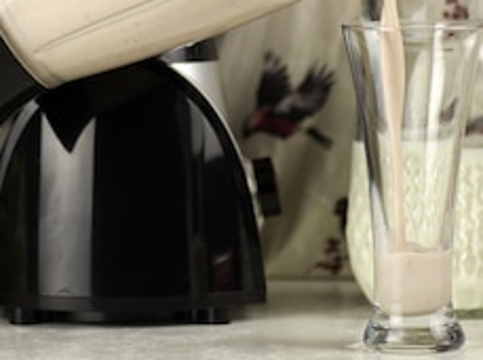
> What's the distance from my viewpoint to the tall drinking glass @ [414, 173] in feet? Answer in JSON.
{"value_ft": 6.2}
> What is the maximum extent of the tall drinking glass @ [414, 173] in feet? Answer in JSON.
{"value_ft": 0.6}
